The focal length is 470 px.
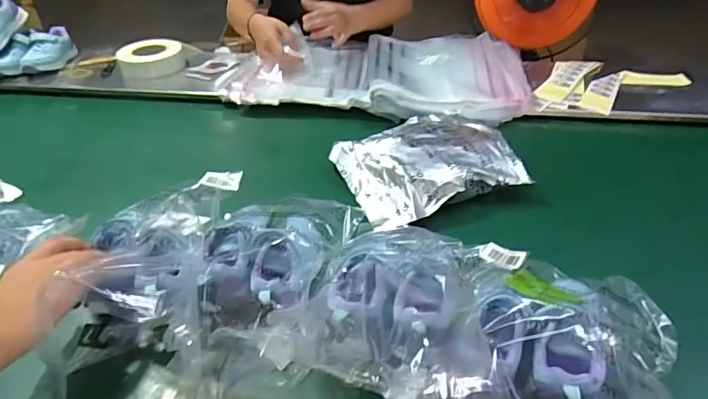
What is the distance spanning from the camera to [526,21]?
110.3cm

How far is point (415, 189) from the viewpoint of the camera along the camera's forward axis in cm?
65.7

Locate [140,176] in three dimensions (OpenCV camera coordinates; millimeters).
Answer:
(-347, -37, 769)

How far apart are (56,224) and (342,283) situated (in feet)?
1.251

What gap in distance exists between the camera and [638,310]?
0.496 meters

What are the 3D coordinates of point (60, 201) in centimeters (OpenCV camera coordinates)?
(-42.5, 0.3, 68.4)

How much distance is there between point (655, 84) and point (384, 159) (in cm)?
61.2

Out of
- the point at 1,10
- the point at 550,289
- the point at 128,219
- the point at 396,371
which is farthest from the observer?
the point at 1,10

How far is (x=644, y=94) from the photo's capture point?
2.945 feet

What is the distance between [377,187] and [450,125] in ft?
0.642

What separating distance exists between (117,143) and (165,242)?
43.2 cm

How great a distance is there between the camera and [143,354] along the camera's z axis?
0.516 metres

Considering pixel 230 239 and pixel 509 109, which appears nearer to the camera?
pixel 230 239

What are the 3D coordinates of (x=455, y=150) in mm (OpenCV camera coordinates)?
(151, -73, 705)

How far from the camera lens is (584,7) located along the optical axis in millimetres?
1064

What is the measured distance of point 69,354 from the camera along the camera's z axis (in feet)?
1.605

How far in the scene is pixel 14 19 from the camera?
1043mm

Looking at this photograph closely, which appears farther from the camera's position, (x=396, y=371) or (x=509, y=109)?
(x=509, y=109)

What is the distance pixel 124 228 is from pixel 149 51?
0.649 m

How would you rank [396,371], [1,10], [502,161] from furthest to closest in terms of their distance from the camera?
1. [1,10]
2. [502,161]
3. [396,371]

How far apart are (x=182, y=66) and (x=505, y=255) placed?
852mm

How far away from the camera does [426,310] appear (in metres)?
0.478

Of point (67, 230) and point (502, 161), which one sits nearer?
point (67, 230)
